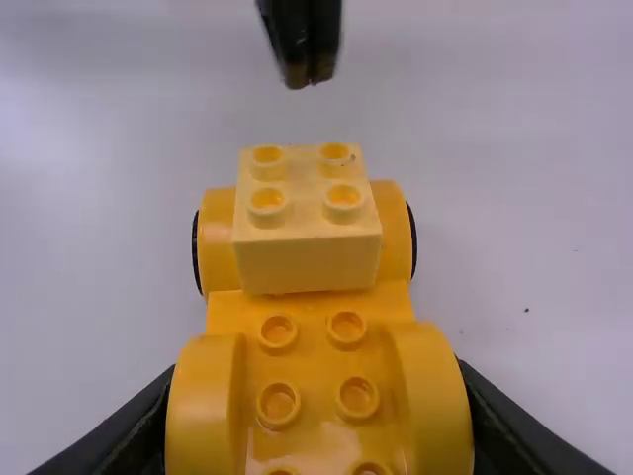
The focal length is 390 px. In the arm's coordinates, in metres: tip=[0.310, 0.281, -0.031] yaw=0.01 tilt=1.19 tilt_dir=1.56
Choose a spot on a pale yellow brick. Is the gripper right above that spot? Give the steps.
Pale yellow brick: pixel (308, 238)
Spot straight below the gripper: (320, 384)
Offset right in the image: about -0.004 m
Offset up in the image: about 0.019 m
Image right, in the arm's axes = (cos(yaw), sin(yaw)) = (cos(0.01), sin(0.01)) = (1.000, 0.010)
Image up, in the arm's axes = (-sin(yaw), cos(yaw)) = (-0.010, 1.000)
Move = offset right * image right + offset up * image up = -0.004 * (1.000, 0.010) + 0.019 * (-0.010, 1.000) = (-0.004, 0.019) m
Target = tip + move = (0.310, 0.281) + (-0.004, 0.019) = (0.306, 0.300) m
Distance to move = sqrt((-0.004)^2 + 0.019^2) = 0.019 m
Lined up (within 0.02 m)? 0.019 < 0.02, so yes
